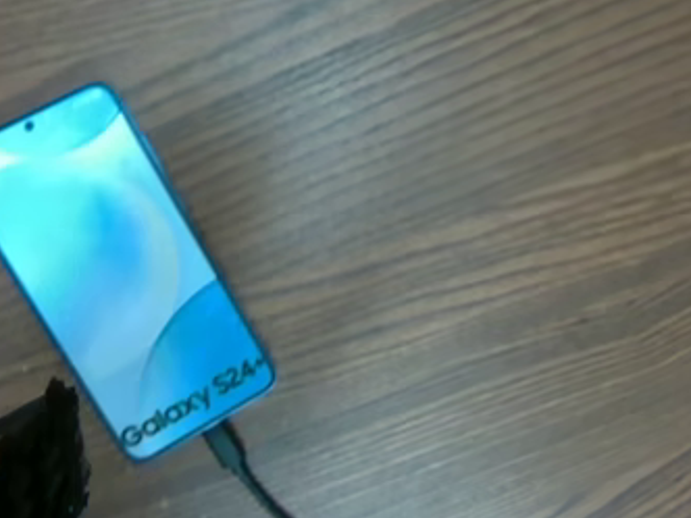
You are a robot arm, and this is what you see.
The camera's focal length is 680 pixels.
Operator: I need the width of the phone seen at (61, 182). Use inches. No need to be exact. Spell it out.
Robot: three inches
Operator: How much does the phone seen at (61, 182) measure along its longest side, in inches? No need to be exact. Spell it out.
Robot: six inches
Operator: How far is the phone seen at (61, 182) from where the picture was taken, in inches? No need to be exact. Spell it out.
Robot: eleven inches
